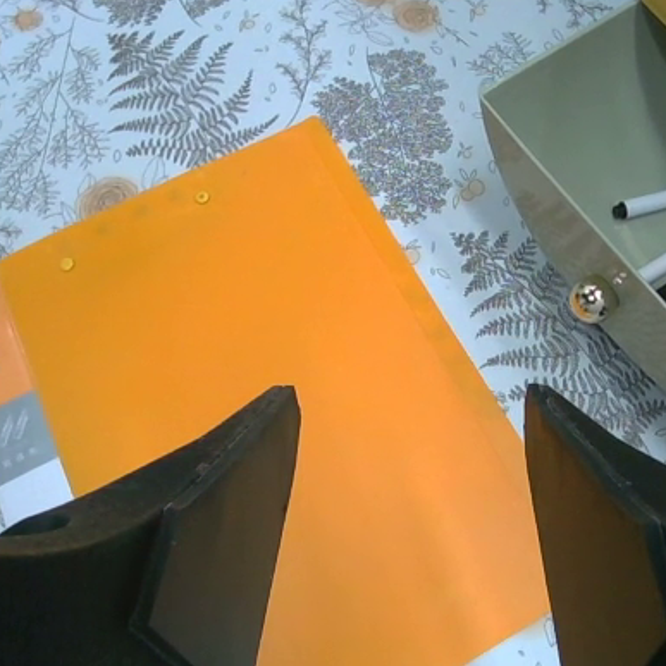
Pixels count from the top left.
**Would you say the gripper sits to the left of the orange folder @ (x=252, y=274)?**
Nope

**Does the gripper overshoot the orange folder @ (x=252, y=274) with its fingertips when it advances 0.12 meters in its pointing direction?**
Nope

